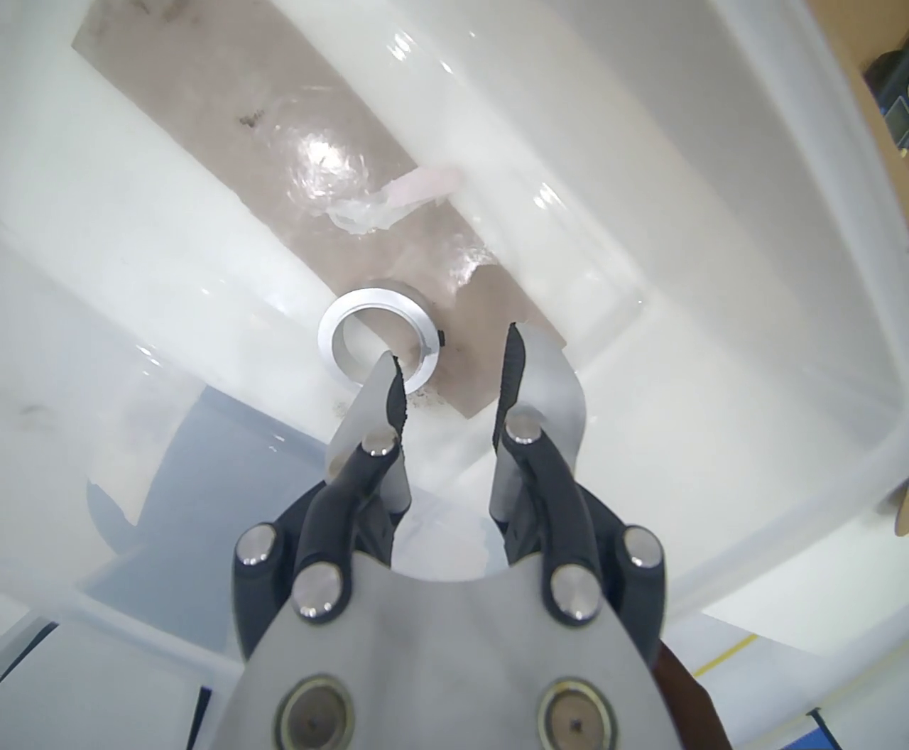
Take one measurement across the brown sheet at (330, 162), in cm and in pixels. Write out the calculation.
Real span ~ 5.7 cm
Edges: (267, 226), (376, 117)
Apparent span = sqrt((376 - 267)**2 + (226 - 117)**2) = 154 px
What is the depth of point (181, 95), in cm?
10.9
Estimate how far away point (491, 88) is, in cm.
11.2
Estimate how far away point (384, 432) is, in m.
0.089
